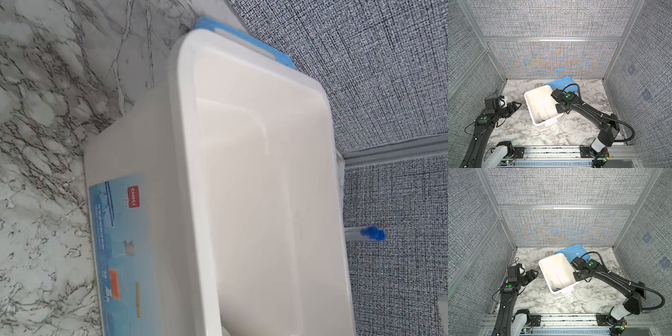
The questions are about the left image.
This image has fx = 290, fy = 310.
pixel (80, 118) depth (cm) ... 29.0
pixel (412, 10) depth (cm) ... 62.0
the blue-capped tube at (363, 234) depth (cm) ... 49.1
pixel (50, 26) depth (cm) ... 27.8
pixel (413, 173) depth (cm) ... 92.4
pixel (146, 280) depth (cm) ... 19.8
